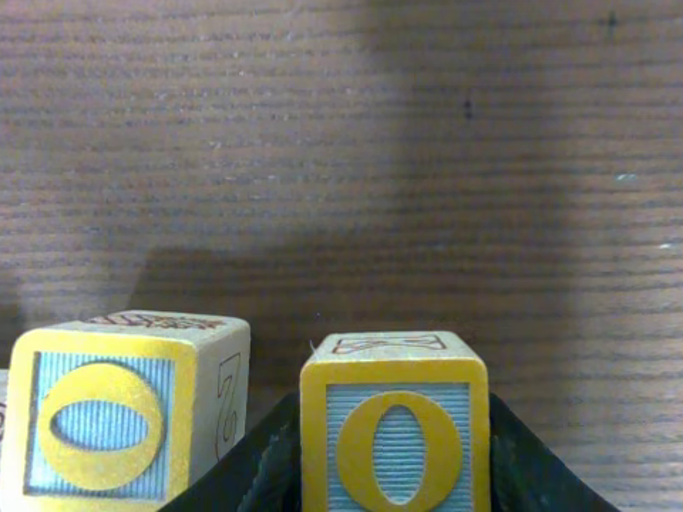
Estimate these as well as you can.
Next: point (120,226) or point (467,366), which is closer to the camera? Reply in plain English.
Point (467,366) is closest.
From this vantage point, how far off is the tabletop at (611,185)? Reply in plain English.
It's about 9.8 cm away.
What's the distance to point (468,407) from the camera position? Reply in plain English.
7.2 cm.
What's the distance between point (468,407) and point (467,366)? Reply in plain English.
The distance is about 0.7 cm.
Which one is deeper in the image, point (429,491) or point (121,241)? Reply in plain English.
Point (121,241) is the farther one.
